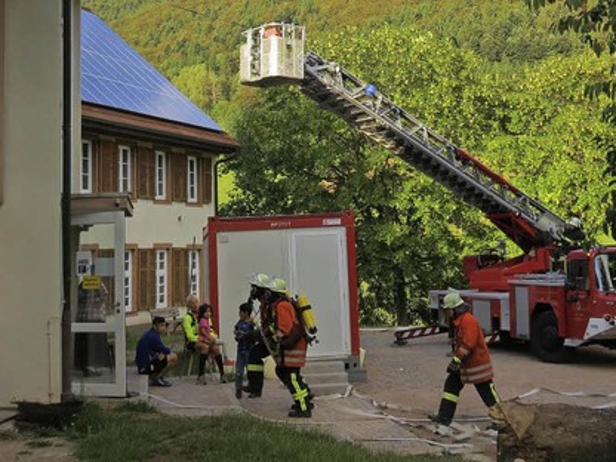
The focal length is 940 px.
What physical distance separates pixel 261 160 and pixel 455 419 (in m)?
23.9

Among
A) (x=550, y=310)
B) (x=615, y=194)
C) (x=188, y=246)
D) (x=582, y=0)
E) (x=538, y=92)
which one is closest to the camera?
(x=582, y=0)

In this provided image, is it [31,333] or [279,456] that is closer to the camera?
[279,456]

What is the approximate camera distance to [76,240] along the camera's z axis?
11927 millimetres

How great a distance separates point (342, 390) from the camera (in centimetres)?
1337

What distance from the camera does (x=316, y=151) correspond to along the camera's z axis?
32.6 m

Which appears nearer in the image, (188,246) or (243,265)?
(243,265)

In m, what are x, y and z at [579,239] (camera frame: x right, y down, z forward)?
(5.83, 0.17, 19.87)

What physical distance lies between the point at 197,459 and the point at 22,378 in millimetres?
3148

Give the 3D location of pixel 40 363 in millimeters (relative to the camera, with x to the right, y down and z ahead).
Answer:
(-2801, 1391, 10006)

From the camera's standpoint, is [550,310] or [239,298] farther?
[550,310]

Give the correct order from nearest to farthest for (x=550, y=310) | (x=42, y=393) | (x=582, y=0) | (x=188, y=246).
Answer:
(x=582, y=0), (x=42, y=393), (x=550, y=310), (x=188, y=246)

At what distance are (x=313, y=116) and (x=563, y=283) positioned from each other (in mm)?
17359

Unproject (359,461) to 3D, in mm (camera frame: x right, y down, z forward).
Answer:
(402, 1811, 7372)

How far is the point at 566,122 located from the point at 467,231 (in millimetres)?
5576

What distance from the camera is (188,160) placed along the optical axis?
28.7 meters

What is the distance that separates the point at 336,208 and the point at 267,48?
13945 mm

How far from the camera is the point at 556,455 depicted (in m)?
8.28

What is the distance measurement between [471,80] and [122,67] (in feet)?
41.4

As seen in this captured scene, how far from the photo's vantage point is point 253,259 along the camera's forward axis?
14.3m

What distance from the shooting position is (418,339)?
22986mm

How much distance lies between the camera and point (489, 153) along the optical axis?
106 ft

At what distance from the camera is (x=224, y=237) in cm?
1447
